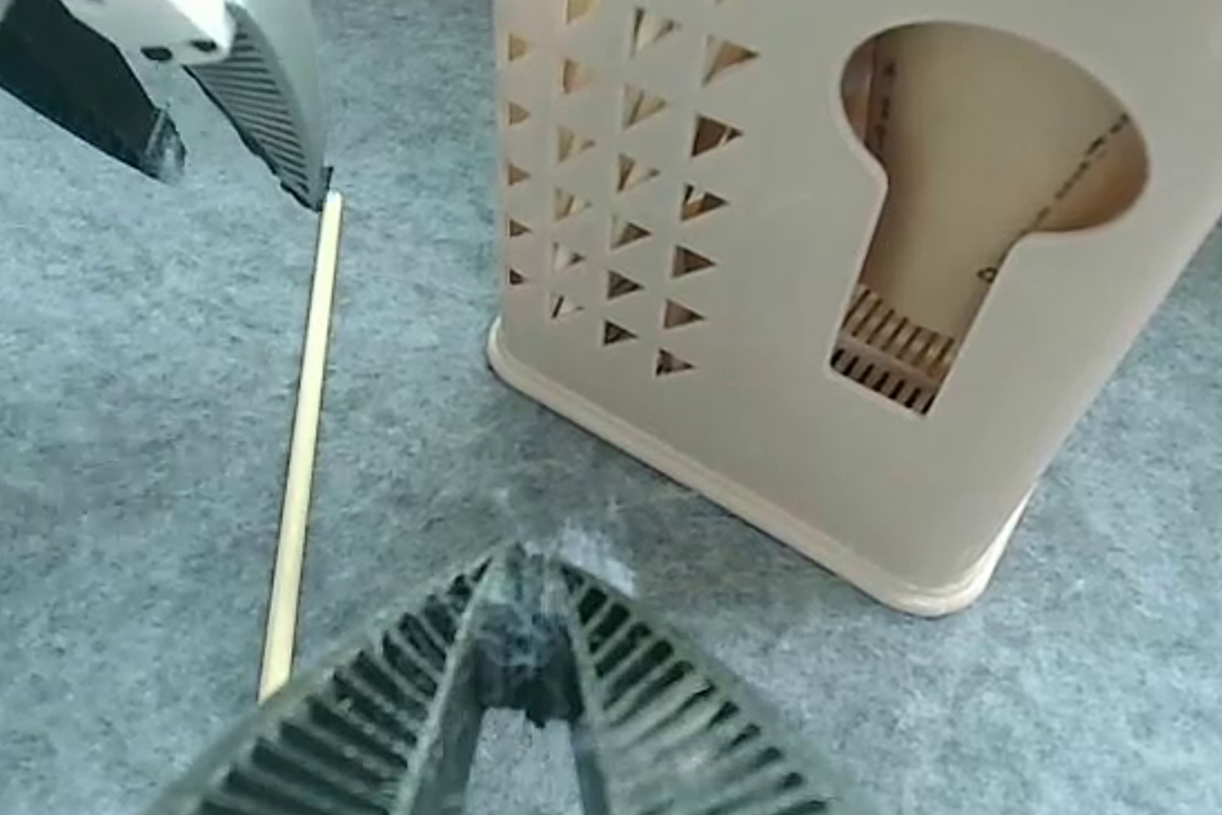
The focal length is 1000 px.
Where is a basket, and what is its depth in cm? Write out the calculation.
Position in the image: (746, 270)
Edge pixels: (504, 230), (1209, 230)
Size in the image = 1209 - 504 = 705 px
Real size ≈ 14.7 cm
Distance from the camera = focal length · real size / size in the image = 1000 · 14.7 / 705 = 20.9 cm
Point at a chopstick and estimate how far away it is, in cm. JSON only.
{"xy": [301, 450], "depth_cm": 24.9}
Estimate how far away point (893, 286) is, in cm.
19.3
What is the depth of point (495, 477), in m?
0.251
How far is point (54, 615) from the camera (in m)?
0.215
